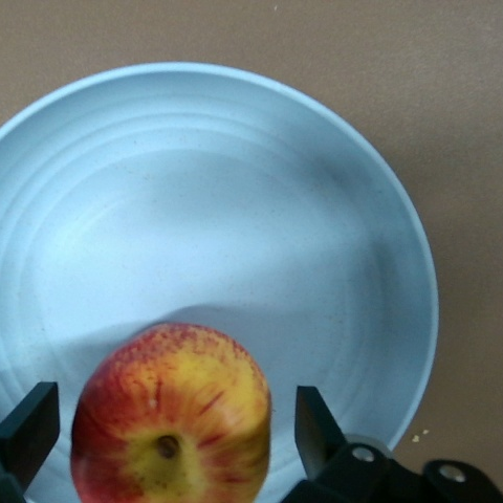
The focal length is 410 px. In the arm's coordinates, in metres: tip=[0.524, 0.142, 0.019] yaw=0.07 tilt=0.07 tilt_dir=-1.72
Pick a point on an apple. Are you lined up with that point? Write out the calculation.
Apple: at (171, 415)
Where the gripper would land: (177, 409)
Offset right in the image ≈ 0.001 m
Offset up in the image ≈ 0.020 m
Image right, in the arm's axes = (cos(yaw), sin(yaw)) = (cos(0.07), sin(0.07)) = (0.998, 0.070)
Image up, in the arm's axes = (-sin(yaw), cos(yaw)) = (-0.070, 0.998)
Move = offset right × image right + offset up × image up = 0.001 × (0.998, 0.070) + 0.020 × (-0.070, 0.998) = (0.000, 0.020) m
Target = tip + move = (0.524, 0.142) + (0.000, 0.020) = (0.524, 0.162) m
Length of the move = √(0.000² + 0.020²) = 0.02000 m
Lined up (within 0.02 m)? 0.02000 ≥ 0.02, so no
